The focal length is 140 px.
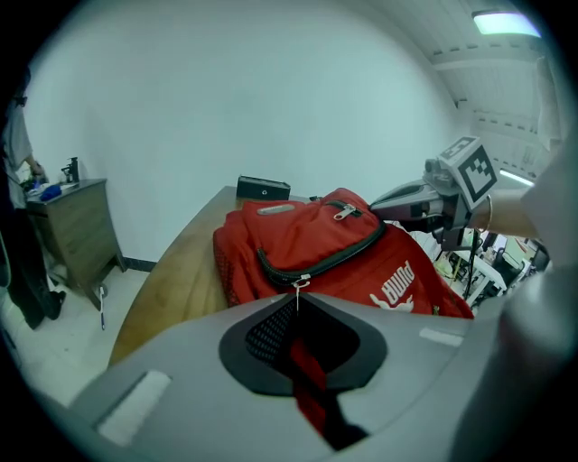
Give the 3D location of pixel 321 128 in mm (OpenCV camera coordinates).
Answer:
(182, -601, 687)

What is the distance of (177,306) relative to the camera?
11.7cm

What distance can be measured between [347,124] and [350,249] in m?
0.935

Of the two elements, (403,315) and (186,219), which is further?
(186,219)

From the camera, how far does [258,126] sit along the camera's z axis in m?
0.612

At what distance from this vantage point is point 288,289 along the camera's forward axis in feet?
0.411

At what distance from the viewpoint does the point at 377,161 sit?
87.0cm

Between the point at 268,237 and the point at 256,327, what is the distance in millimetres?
108

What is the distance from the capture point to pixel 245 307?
0.270 feet

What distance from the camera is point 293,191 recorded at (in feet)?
2.727

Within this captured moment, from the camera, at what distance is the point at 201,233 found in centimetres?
25.9

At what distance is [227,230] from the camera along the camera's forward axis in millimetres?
185

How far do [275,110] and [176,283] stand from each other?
84.2 cm

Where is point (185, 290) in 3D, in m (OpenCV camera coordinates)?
(-0.133, 0.076, 0.139)

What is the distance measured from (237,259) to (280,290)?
0.204 ft

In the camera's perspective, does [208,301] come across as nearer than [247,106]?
Yes

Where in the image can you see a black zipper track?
(334, 257)

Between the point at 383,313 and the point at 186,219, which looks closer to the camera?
the point at 383,313
